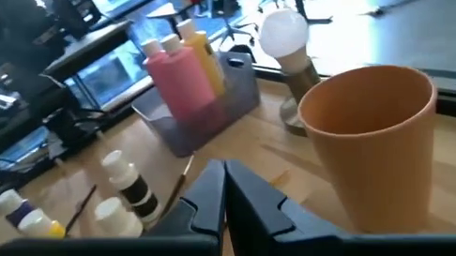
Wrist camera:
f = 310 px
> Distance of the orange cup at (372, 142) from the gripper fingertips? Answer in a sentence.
The gap between the jaw tips and the orange cup at (372, 142) is about 116mm.
